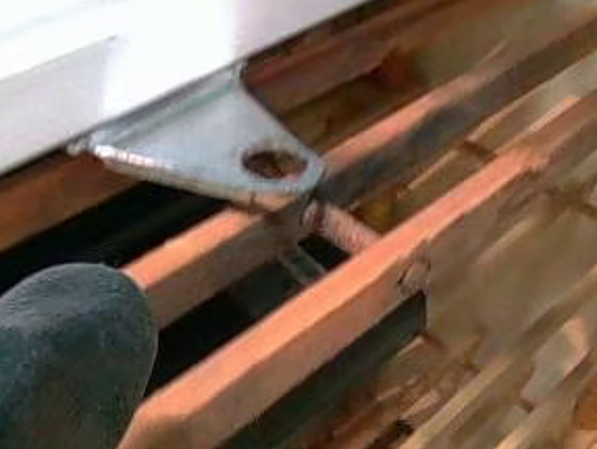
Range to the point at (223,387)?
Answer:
approximately 0.149 metres
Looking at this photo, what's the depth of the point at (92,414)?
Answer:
approximately 0.088 metres
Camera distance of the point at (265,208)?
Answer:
approximately 0.183 metres
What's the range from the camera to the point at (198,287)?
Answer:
approximately 0.175 metres
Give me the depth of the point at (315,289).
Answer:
approximately 0.168 metres
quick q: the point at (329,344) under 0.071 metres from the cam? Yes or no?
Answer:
no
